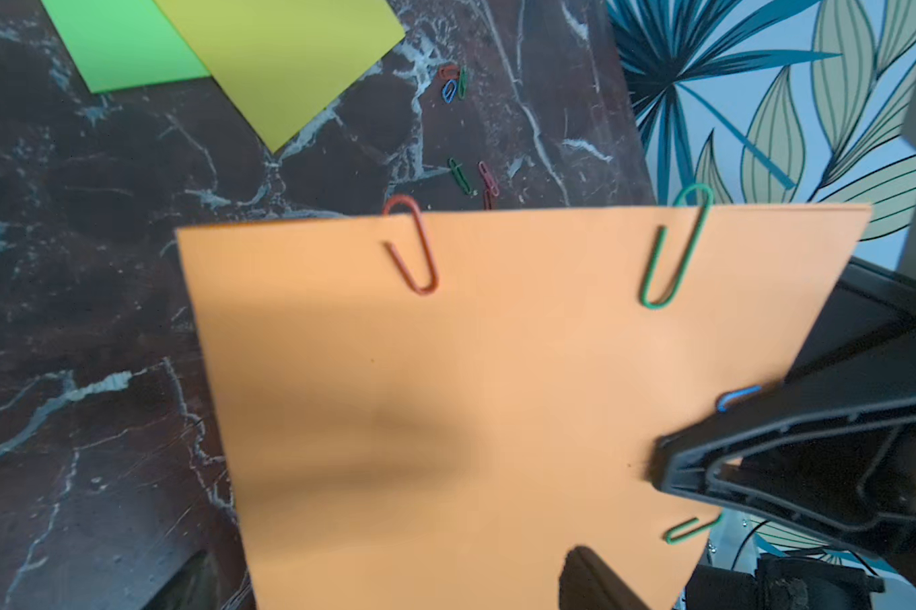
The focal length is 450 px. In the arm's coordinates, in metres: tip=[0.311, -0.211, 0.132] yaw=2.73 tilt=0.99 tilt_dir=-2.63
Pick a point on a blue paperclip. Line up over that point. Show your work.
Blue paperclip: pixel (735, 394)
Where the gripper would land: (305, 540)
Gap right in the picture ~ 0.084 m
Gap up in the picture ~ 0.035 m
Picture right, in the arm's axes = (cos(yaw), sin(yaw)) = (cos(2.73), sin(2.73)) = (-0.916, 0.400)
Picture up, in the arm's axes = (-sin(yaw), cos(yaw)) = (-0.400, -0.916)
Move = gap right * picture right + gap up * picture up = 0.084 * (-0.916, 0.400) + 0.035 * (-0.400, -0.916) = (-0.091, 0.002) m
Target = tip + move = (0.311, -0.211) + (-0.091, 0.002) = (0.220, -0.209) m
Distance to move = sqrt((-0.091)**2 + 0.002**2) = 0.091 m
Lined up to begin with (within 0.02 m)? 0.091 >= 0.02, so no
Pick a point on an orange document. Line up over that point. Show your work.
Orange document: pixel (443, 428)
Where the gripper would land: (305, 540)
Gap right in the picture ~ 0.016 m
Gap up in the picture ~ 0.026 m
Picture right, in the arm's axes = (cos(yaw), sin(yaw)) = (cos(2.73), sin(2.73)) = (-0.916, 0.400)
Picture up, in the arm's axes = (-sin(yaw), cos(yaw)) = (-0.400, -0.916)
Move = gap right * picture right + gap up * picture up = 0.016 * (-0.916, 0.400) + 0.026 * (-0.400, -0.916) = (-0.025, -0.017) m
Target = tip + move = (0.311, -0.211) + (-0.025, -0.017) = (0.286, -0.228) m
Distance to move = sqrt((-0.025)**2 + (-0.017)**2) = 0.030 m
Lined up to begin with (within 0.02 m)? 0.030 >= 0.02, so no
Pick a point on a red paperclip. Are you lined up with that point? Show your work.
Red paperclip: pixel (425, 288)
Where the gripper would land: (305, 540)
Gap right in the picture ~ -0.004 m
Gap up in the picture ~ 0.053 m
Picture right, in the arm's axes = (cos(yaw), sin(yaw)) = (cos(2.73), sin(2.73)) = (-0.916, 0.400)
Picture up, in the arm's axes = (-sin(yaw), cos(yaw)) = (-0.400, -0.916)
Move = gap right * picture right + gap up * picture up = -0.004 * (-0.916, 0.400) + 0.053 * (-0.400, -0.916) = (-0.018, -0.050) m
Target = tip + move = (0.311, -0.211) + (-0.018, -0.050) = (0.293, -0.261) m
Distance to move = sqrt((-0.018)**2 + (-0.050)**2) = 0.053 m
Lined up (within 0.02 m)? 0.053 >= 0.02, so no
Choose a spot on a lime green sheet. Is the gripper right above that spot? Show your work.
Lime green sheet: pixel (125, 44)
Where the gripper would land: (305, 540)
Gap right in the picture ~ -0.047 m
Gap up in the picture ~ 0.173 m
Picture right, in the arm's axes = (cos(yaw), sin(yaw)) = (cos(2.73), sin(2.73)) = (-0.916, 0.400)
Picture up, in the arm's axes = (-sin(yaw), cos(yaw)) = (-0.400, -0.916)
Move = gap right * picture right + gap up * picture up = -0.047 * (-0.916, 0.400) + 0.173 * (-0.400, -0.916) = (-0.026, -0.177) m
Target = tip + move = (0.311, -0.211) + (-0.026, -0.177) = (0.285, -0.388) m
Distance to move = sqrt((-0.026)**2 + (-0.177)**2) = 0.179 m
Lined up (within 0.02 m)? 0.179 >= 0.02, so no
